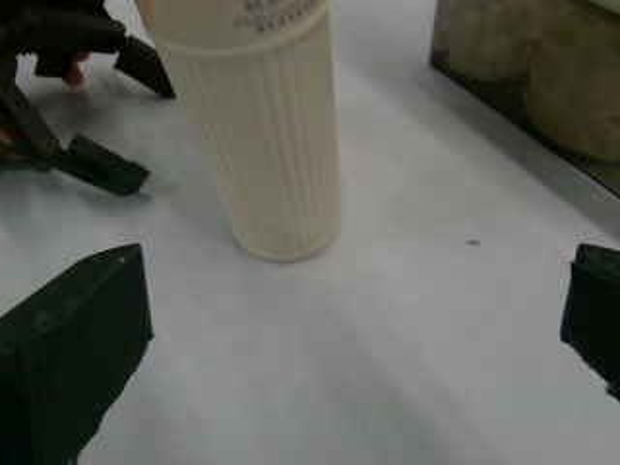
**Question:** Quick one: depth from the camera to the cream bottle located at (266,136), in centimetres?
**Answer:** 15 cm

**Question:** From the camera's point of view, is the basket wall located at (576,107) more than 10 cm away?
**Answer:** yes

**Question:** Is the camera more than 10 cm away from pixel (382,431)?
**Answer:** yes

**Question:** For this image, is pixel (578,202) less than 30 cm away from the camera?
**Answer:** yes

